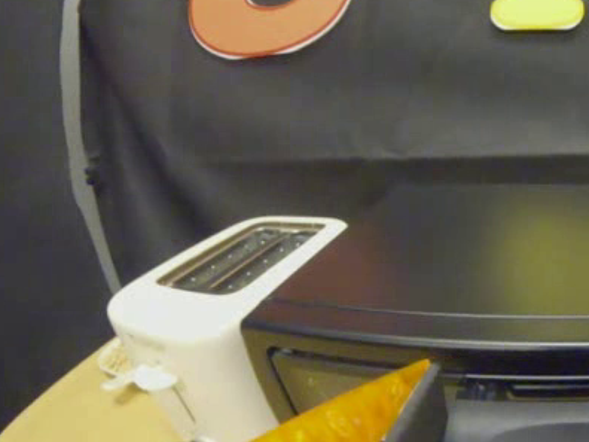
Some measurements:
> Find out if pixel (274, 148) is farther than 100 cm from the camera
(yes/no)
No
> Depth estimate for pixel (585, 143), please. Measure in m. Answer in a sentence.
Pixel (585, 143) has a depth from the camera of 0.462 m.
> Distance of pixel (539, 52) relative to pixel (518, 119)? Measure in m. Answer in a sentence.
The distance of pixel (518, 119) from pixel (539, 52) is about 0.096 m.
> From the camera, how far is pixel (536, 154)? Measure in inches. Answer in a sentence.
In this image, the depth of pixel (536, 154) is roughly 19.2 in.
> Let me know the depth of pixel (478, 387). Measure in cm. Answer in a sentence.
Relative to the camera, pixel (478, 387) sits at a depth of 15.6 cm.
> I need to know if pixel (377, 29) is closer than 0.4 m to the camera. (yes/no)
No
